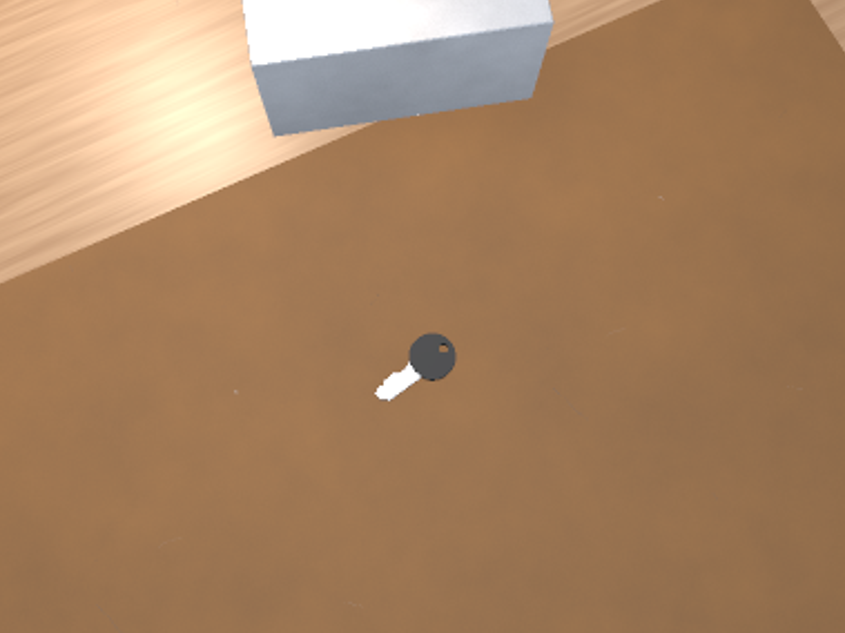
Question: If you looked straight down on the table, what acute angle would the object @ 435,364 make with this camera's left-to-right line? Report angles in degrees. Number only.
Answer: 28

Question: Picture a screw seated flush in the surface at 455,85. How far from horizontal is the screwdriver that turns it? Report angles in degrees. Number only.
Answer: 0

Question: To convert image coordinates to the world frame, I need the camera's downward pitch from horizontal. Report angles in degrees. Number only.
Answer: 75

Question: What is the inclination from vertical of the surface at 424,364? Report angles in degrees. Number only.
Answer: 88

